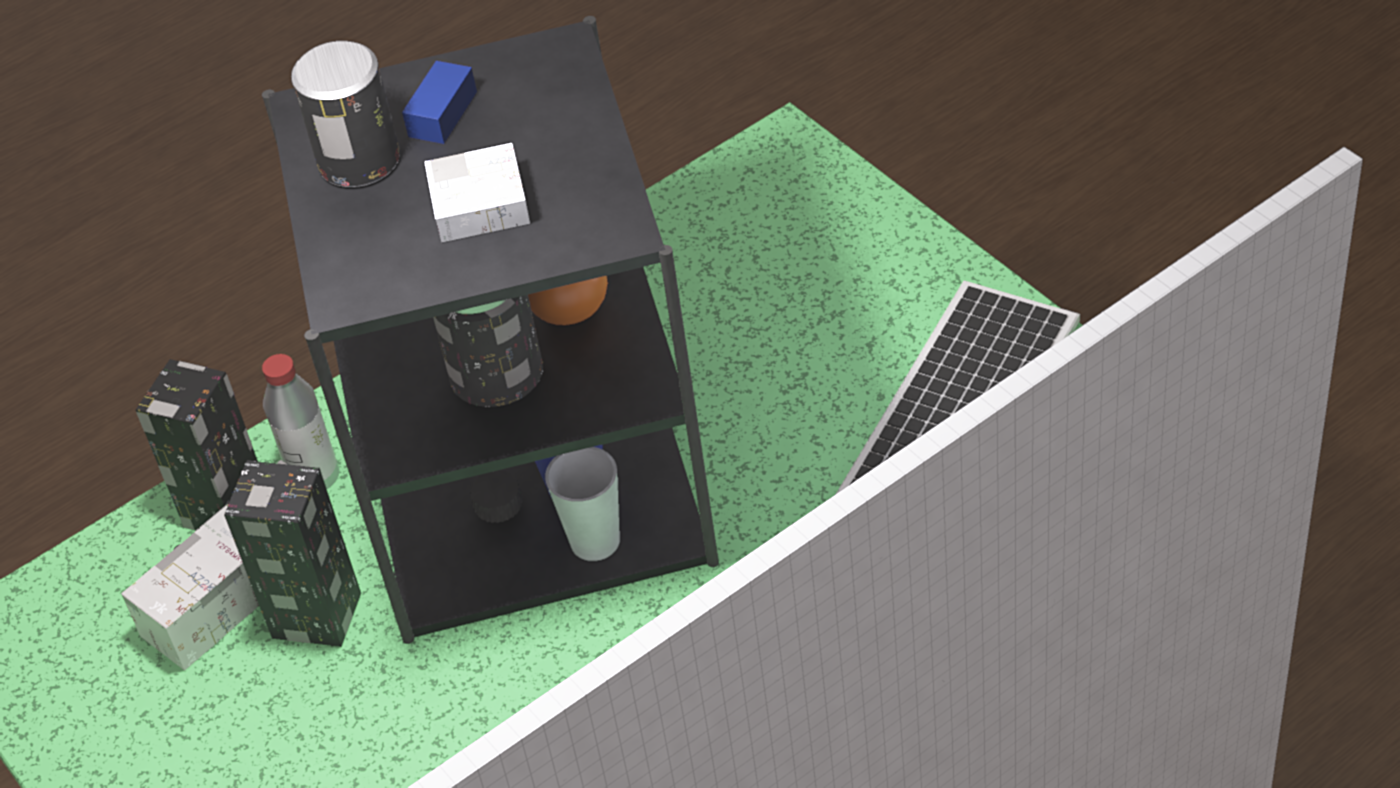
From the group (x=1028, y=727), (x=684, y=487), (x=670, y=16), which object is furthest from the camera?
(x=670, y=16)

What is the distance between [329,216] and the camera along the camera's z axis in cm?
210.1

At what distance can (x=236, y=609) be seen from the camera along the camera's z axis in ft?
7.696

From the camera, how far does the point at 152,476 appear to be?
12.339ft

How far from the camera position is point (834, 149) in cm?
272.6

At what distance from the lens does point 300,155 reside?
84.93 inches

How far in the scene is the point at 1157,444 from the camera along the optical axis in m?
2.078

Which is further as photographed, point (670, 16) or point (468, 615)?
point (670, 16)

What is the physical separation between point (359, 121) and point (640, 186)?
0.808 ft

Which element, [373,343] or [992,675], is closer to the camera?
[992,675]

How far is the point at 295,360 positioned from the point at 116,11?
3.382ft

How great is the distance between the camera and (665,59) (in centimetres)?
430.2

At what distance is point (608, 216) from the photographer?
2.067 metres

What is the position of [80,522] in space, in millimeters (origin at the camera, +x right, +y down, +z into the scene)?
(-950, 197, 3713)

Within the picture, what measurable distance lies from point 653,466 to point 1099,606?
486 mm

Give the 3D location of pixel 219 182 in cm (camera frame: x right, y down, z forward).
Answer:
(-83.4, -36.7, 420.0)

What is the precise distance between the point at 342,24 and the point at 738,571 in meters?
2.866
